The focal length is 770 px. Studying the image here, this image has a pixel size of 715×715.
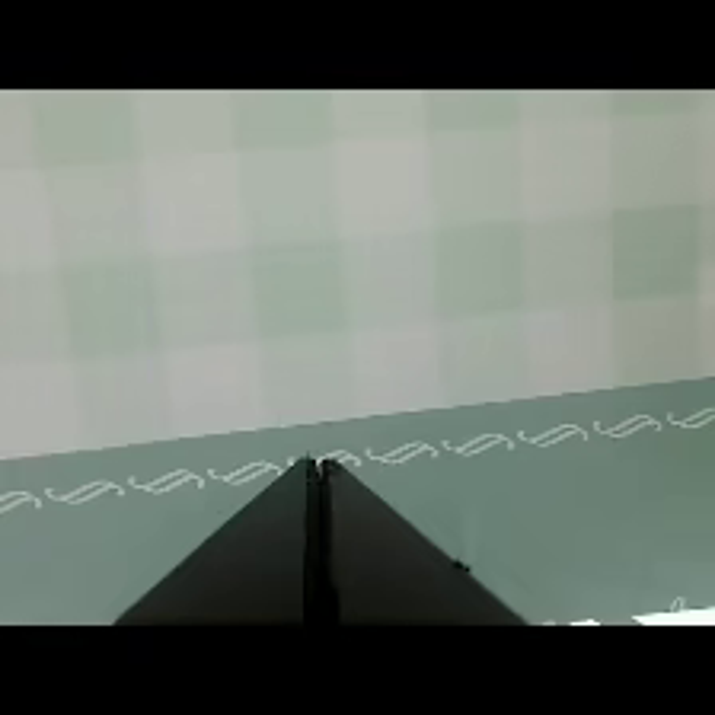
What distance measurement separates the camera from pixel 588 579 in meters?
0.364

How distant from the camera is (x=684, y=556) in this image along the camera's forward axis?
0.367m

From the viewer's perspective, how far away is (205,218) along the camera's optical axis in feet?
1.042

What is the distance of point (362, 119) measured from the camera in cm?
31.6

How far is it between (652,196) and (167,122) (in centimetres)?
20.8

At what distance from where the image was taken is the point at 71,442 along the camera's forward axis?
1.081 ft

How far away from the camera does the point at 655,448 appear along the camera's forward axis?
1.164 ft

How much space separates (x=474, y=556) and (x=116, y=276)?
0.204m

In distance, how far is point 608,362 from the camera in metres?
0.345

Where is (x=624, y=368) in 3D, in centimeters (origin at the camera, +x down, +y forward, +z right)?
(-0.1, 34.6, 13.1)

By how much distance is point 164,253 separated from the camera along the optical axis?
319 millimetres

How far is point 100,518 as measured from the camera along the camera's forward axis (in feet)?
1.104

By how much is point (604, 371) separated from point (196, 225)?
0.627ft

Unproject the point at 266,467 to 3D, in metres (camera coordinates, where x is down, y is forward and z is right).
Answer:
(0.043, 0.339, -0.029)

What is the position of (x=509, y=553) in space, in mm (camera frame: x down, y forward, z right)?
(86, 358, 82)

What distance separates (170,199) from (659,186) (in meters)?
0.209

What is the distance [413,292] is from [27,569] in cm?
20.9

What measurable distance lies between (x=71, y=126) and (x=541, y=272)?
0.205m
